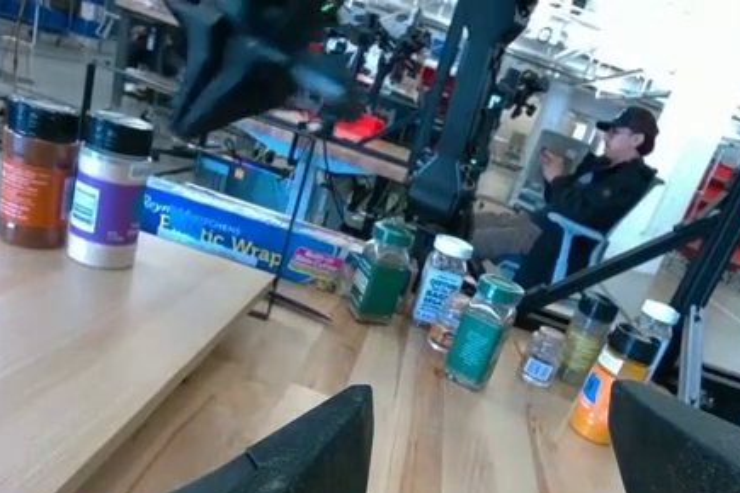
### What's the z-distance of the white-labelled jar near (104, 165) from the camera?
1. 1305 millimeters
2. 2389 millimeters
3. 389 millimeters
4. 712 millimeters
3. 389 millimeters

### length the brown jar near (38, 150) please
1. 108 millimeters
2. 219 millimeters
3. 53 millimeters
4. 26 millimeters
1. 108 millimeters

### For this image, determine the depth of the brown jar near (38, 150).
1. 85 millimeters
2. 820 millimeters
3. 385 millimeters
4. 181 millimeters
3. 385 millimeters

